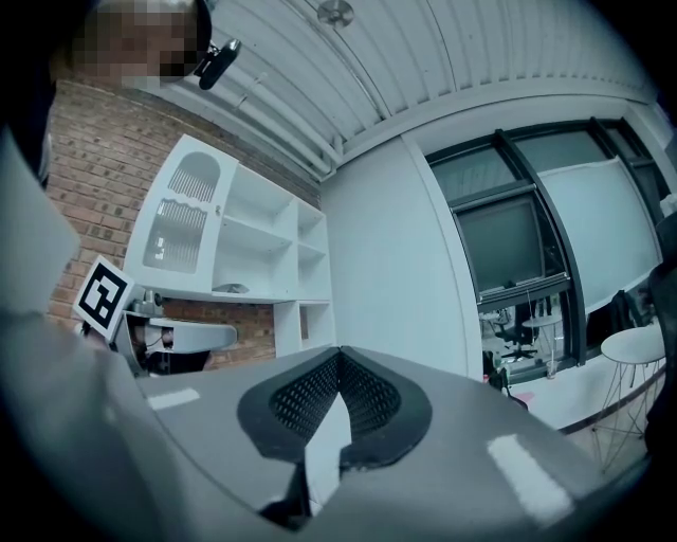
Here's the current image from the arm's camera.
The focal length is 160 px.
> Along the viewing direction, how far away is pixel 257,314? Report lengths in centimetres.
87
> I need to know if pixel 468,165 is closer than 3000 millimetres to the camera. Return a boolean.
True
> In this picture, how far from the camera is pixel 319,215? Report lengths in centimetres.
113
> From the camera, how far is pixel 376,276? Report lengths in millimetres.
1161
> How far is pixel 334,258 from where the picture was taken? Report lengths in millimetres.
1404
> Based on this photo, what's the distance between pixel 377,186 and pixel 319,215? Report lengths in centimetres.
59
